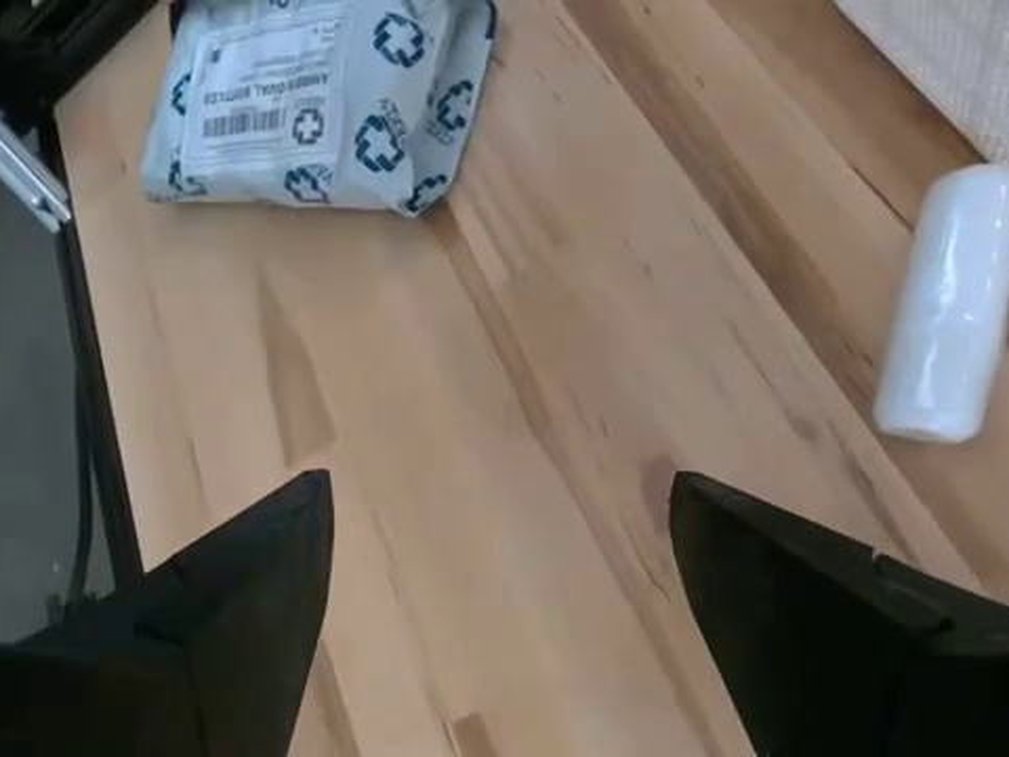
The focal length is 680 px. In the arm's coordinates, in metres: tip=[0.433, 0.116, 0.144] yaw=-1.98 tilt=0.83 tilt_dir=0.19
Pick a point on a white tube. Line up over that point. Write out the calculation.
White tube: pixel (951, 305)
Spot straight below the gripper: (708, 545)
Offset right in the picture ≈ 0.078 m
Offset up in the picture ≈ 0.062 m
Picture right, in the arm's axes = (cos(yaw), sin(yaw)) = (cos(-1.98), sin(-1.98)) = (-0.398, -0.917)
Picture up, in the arm's axes = (-sin(yaw), cos(yaw)) = (0.917, -0.398)
Move = offset right · picture right + offset up · picture up = 0.078 · (-0.398, -0.917) + 0.062 · (0.917, -0.398) = (0.026, -0.096) m
Goal = tip + move = (0.433, 0.116) + (0.026, -0.096) = (0.459, 0.020) m
Distance to move = √(0.026² + (-0.096)²) = 0.099 m
Lined up to begin with (within 0.02 m)? 0.099 ≥ 0.02, so no
